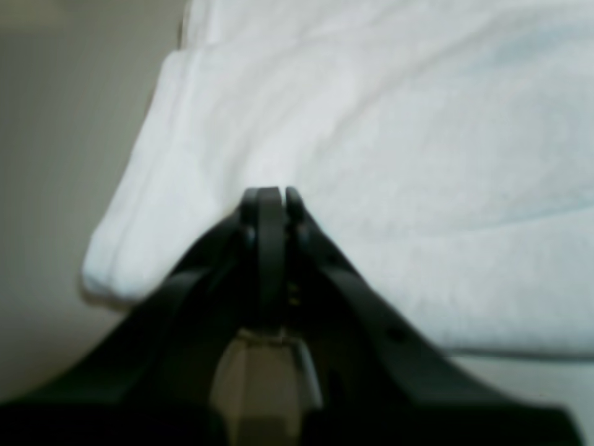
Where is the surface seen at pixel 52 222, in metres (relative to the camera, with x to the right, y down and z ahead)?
(-0.104, 0.000, 0.133)

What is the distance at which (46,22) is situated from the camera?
18.5 cm

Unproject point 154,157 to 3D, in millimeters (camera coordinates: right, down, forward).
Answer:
(-59, -27, 136)

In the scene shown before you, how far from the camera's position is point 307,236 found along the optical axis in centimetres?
9.6

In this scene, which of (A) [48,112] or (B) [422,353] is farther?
(A) [48,112]

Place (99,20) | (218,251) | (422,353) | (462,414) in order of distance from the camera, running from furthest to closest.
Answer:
(99,20), (218,251), (422,353), (462,414)

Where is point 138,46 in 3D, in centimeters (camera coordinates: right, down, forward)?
(-7.7, -8.5, 15.7)

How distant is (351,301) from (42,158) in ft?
0.519

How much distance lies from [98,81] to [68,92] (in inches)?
0.73

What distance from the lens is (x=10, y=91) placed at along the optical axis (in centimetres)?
17.5

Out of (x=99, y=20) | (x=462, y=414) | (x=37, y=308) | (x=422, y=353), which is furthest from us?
(x=99, y=20)

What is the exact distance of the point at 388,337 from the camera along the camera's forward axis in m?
0.064

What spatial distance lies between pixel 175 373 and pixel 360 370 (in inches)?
1.43

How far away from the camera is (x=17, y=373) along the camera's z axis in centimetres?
11.4

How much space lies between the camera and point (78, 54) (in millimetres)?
165

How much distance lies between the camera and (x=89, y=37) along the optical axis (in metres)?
0.169

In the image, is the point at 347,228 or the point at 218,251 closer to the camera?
the point at 218,251

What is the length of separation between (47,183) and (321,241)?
0.129 meters

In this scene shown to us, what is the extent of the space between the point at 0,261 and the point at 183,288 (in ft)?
0.401

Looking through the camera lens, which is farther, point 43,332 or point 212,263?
point 43,332

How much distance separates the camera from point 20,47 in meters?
0.185

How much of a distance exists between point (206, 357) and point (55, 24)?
0.697 ft

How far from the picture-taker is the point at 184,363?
68 mm
